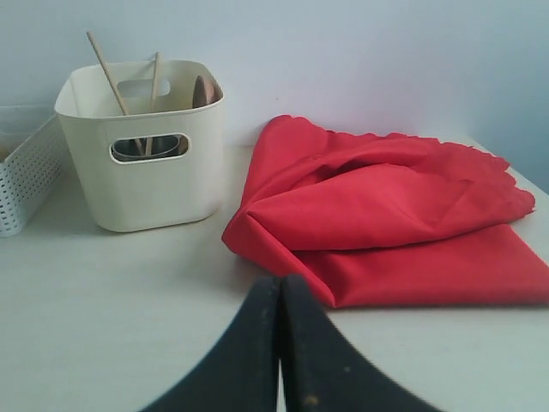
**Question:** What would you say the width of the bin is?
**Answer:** 16.0 centimeters

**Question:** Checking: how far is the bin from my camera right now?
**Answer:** 46.7 centimeters

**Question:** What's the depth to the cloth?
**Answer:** 44.0 centimeters

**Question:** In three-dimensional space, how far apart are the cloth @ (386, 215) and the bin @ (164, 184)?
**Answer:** 24.2 centimeters

